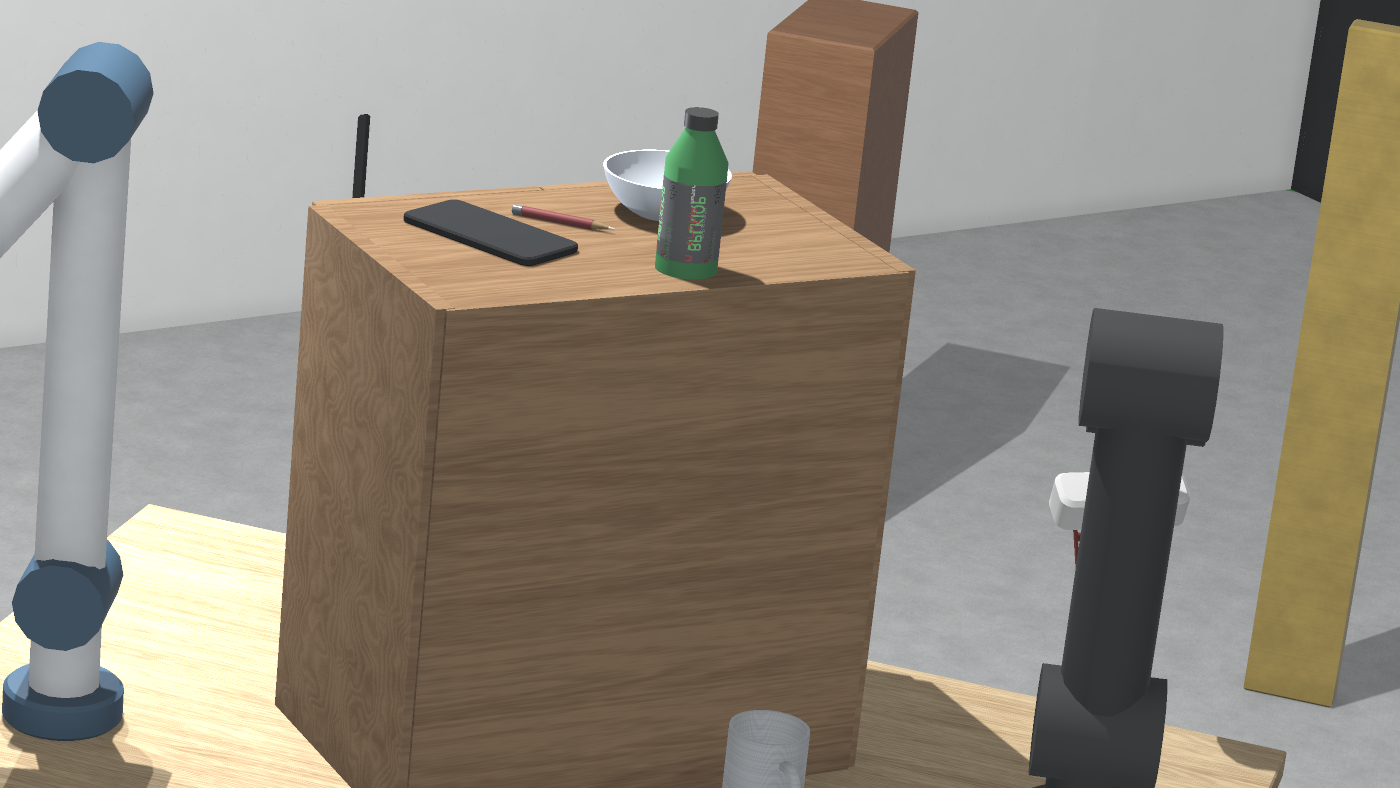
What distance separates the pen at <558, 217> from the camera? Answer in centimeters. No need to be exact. 373 cm
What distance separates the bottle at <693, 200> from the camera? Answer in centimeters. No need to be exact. 359 cm
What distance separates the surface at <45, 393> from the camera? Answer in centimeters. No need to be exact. 368 cm
